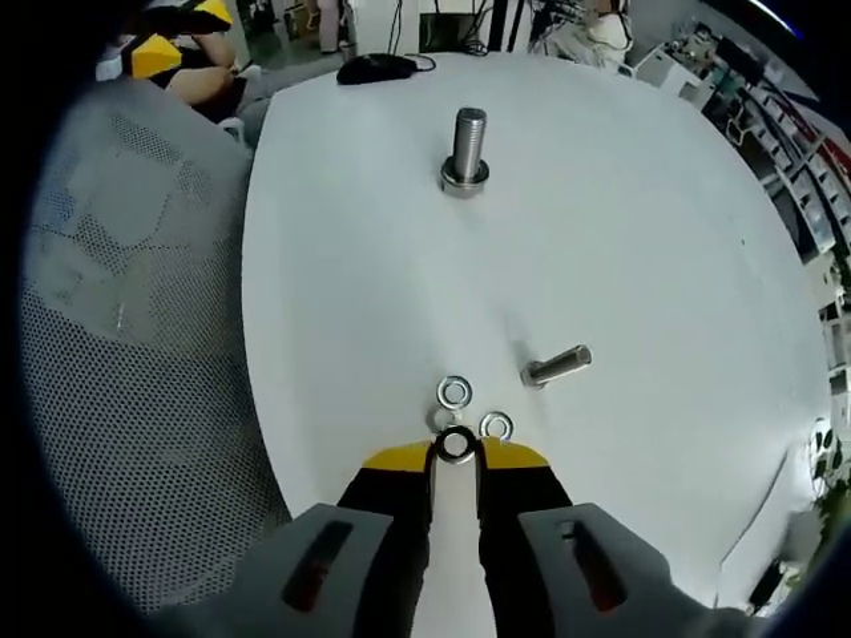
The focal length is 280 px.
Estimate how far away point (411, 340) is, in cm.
16.5
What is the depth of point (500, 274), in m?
0.181
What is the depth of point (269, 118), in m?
0.255
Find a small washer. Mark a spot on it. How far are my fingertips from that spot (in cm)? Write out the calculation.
Where the fingertips would meet: pixel (467, 428), depth ≈ 12.8 cm
Small washer: pixel (454, 382), depth ≈ 15.8 cm
Ahead = object depth − fingertip depth = 15.8 − 12.8 = 3.0 cm
Right of the fingertips ≈ -0.5 cm
Down from the fingertips ≈ -1.6 cm
Straight-line distance = √(ahead² + right² + down²) = √(3.0² + (-0.5)² + (-1.6)²) = 3.4 cm
